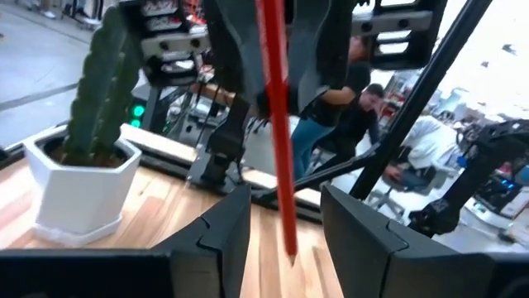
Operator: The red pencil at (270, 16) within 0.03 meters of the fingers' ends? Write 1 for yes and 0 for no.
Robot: 0
